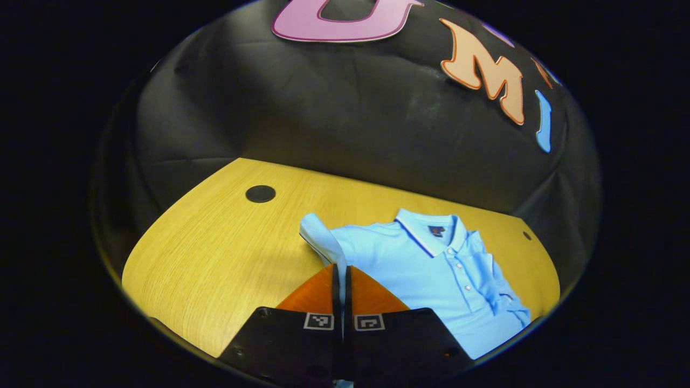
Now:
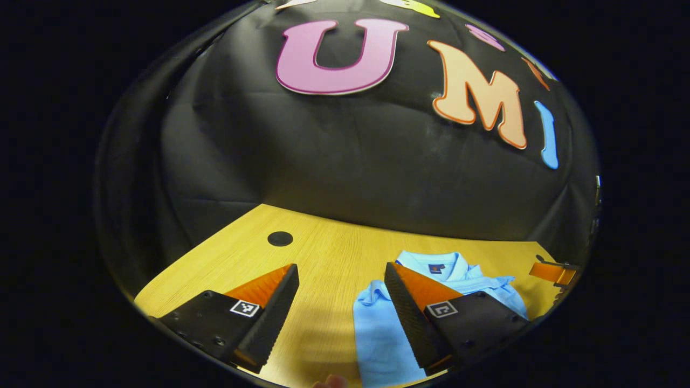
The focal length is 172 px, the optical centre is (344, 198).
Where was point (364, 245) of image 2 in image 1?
[357, 201]
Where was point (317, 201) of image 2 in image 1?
[303, 152]
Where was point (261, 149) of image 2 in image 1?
[244, 95]
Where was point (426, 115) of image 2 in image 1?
[432, 72]
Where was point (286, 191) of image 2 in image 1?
[269, 141]
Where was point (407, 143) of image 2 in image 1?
[410, 96]
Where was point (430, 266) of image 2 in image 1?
[430, 228]
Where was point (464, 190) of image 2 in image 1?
[462, 153]
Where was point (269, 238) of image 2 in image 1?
[248, 193]
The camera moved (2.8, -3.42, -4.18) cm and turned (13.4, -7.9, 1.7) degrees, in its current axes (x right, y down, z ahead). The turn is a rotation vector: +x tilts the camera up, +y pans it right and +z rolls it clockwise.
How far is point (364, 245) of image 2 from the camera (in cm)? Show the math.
In image 1: (357, 201)
Lens distortion: too large to triangulate
Depth by eye: about 35.8 cm
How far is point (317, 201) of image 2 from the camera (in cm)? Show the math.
In image 1: (303, 152)
Lens distortion: too large to triangulate
Depth by eye: about 41.9 cm
